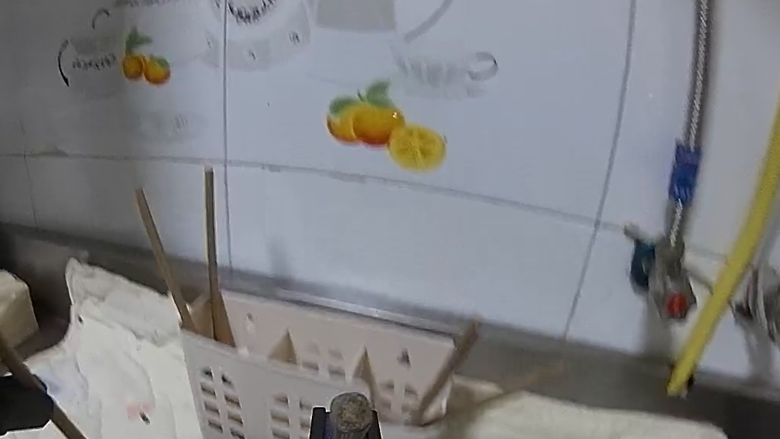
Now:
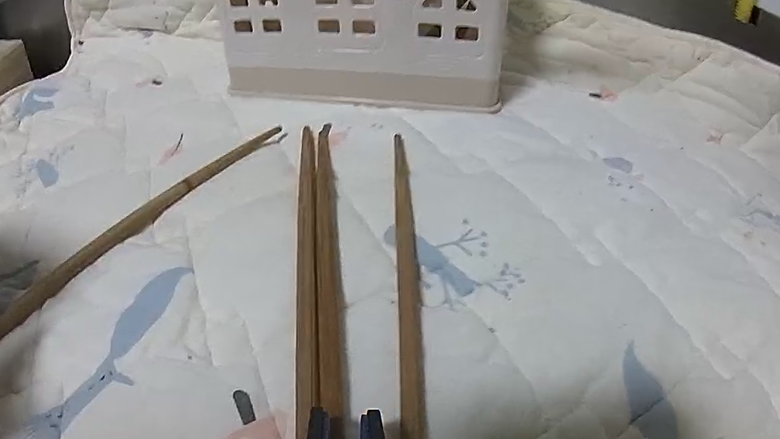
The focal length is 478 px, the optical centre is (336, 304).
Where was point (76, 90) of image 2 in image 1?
[75, 393]
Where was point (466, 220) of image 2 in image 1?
out of view
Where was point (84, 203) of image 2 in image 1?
out of view
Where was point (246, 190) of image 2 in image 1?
out of view
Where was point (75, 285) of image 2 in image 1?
out of view
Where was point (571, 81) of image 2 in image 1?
out of view
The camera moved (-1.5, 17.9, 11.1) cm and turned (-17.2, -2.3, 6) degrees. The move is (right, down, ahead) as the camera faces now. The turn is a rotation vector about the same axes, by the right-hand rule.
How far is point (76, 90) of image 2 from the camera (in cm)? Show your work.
Match in image 1: (75, 393)
Lens distortion: too large to triangulate
Estimated depth ~ 35.9 cm
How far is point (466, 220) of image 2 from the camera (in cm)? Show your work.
Match in image 1: out of view, so can't triangulate
Estimated depth ~ 20.4 cm
